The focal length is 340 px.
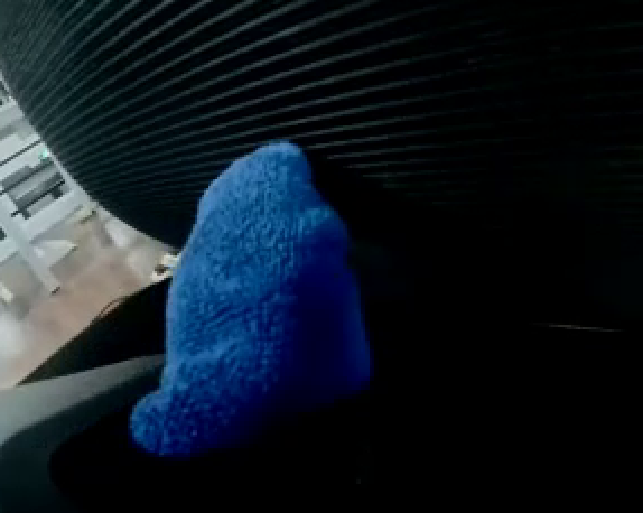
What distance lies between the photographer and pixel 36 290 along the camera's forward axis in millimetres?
1162

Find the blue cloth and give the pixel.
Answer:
(261, 299)

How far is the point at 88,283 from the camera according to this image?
108.9 cm

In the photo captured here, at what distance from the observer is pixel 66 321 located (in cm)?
93.7

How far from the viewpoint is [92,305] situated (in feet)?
3.19

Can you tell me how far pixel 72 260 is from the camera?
1.29 m
